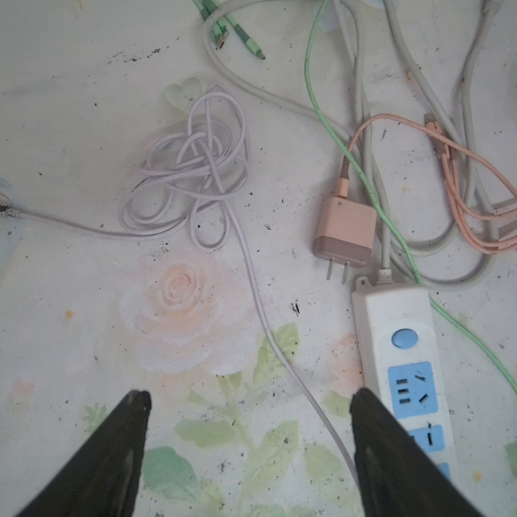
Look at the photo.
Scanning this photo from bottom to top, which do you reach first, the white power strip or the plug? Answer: the white power strip
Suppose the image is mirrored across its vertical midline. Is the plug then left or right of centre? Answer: left
